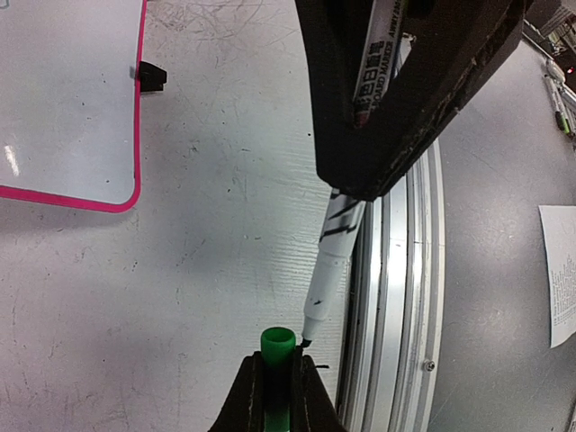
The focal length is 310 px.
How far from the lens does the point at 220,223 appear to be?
254 mm

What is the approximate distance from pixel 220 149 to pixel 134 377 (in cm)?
21.2

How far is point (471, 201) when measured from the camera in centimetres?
30.9

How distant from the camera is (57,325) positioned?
0.659ft

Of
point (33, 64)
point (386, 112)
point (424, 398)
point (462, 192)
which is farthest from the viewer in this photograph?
point (462, 192)

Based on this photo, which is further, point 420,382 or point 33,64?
point 420,382

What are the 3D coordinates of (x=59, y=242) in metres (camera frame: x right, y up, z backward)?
(-0.191, -0.028, -0.218)

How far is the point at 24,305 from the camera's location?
19.6 cm

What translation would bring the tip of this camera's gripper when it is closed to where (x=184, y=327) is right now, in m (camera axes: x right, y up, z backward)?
(-0.078, -0.042, -0.133)

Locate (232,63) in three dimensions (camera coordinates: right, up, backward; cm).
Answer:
(-5.0, 15.5, -29.6)

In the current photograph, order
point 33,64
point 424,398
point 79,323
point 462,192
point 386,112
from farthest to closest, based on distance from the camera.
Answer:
point 462,192 > point 424,398 > point 79,323 > point 33,64 > point 386,112

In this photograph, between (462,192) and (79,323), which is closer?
(79,323)

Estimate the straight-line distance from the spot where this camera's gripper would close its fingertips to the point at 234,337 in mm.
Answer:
153

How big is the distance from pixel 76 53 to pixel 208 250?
19.3 centimetres

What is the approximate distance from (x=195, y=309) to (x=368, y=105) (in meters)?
0.212

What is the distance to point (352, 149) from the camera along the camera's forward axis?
7.1 centimetres

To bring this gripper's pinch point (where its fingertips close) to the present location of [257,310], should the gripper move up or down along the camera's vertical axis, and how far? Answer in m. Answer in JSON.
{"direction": "down", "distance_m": 0.030}

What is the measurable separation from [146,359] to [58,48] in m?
0.250

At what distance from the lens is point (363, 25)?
7.3 centimetres

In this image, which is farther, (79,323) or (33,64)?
(79,323)

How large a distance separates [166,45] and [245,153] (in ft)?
0.521

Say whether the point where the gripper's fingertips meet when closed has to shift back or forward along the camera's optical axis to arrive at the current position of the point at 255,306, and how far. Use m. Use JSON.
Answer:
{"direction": "forward", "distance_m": 0.149}

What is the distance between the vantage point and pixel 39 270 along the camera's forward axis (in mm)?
208

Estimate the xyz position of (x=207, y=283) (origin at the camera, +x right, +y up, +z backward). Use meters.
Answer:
(-0.059, -0.060, -0.239)

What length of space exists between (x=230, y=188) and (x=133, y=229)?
0.091m

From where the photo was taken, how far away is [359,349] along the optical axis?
9.63 inches

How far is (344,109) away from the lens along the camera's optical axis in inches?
2.81
